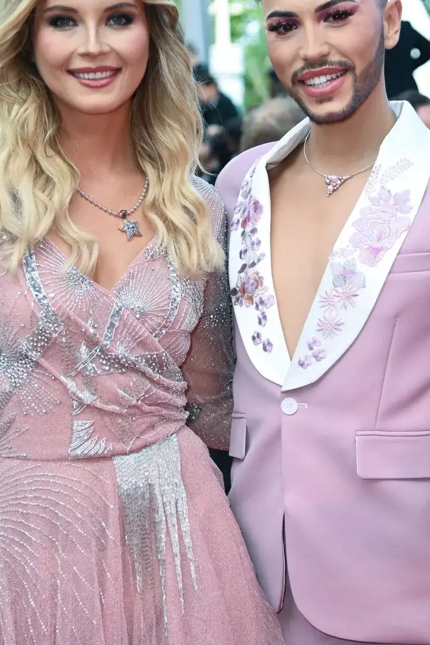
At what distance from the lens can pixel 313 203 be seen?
2.06 metres

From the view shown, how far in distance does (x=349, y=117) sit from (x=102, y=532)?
0.78 m

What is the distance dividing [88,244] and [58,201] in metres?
0.09

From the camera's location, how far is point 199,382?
6.97ft

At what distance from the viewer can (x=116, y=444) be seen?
1.89 m

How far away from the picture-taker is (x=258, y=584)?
6.49 feet

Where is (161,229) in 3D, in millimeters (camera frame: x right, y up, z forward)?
(-90, 155, 2018)

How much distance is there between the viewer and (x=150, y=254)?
6.53 ft

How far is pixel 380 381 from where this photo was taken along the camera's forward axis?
1.87m

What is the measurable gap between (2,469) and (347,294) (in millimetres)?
605

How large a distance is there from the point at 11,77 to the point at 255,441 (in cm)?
75

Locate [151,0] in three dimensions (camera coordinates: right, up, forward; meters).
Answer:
(-0.11, 0.54, 2.03)

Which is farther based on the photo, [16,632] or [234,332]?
[234,332]

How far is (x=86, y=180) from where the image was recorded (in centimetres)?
208

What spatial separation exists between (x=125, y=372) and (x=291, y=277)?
1.08 feet

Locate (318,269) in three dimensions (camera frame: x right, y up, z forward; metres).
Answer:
(0.17, 0.09, 2.00)

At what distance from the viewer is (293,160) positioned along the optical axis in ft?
7.12

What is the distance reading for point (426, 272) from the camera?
1864 mm

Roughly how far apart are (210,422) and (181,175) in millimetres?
442
